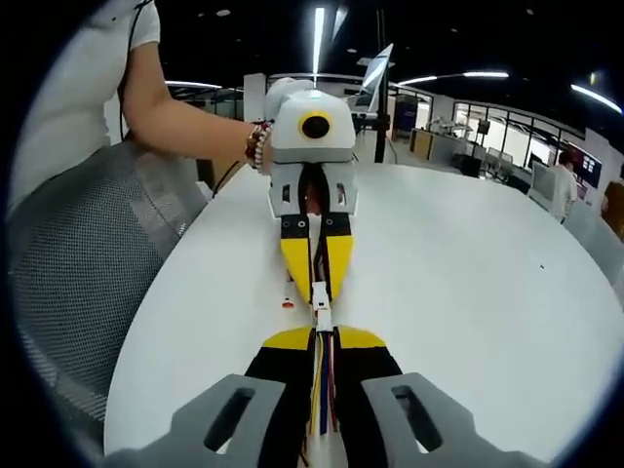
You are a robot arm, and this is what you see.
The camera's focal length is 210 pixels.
**Find the depth of the white connector at (322, 314). Roughly is fine.**
about 133 millimetres

**Does the surface at (218, 332) lie beyond 70 millimetres of the camera?**
yep

**Can you tell how far the surface at (290, 111) is from the camera? Roughly is fine.**
about 148 millimetres

**Looking at this photo, is the surface at (356, 265) or the surface at (469, 324) farther from where the picture was taken?**
the surface at (356, 265)

**Tell me how far into the scene the surface at (430, 319) sits, measured from the camera. Roughly is fine.**
about 160 millimetres

**How far from the surface at (290, 111) is the white connector at (322, 314)? Roughly is fine.**
about 160 millimetres

**how far away is the surface at (239, 322) from the camera in this shot
Roughly is fine.**
about 156 millimetres

